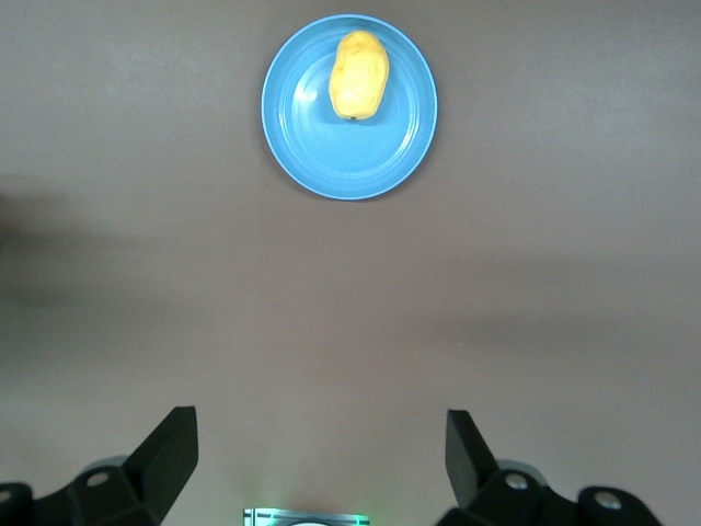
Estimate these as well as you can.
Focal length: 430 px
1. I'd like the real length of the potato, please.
Roughly 0.090 meters at its longest.
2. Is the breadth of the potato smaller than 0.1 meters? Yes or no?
Yes.
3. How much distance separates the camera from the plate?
About 0.506 meters.
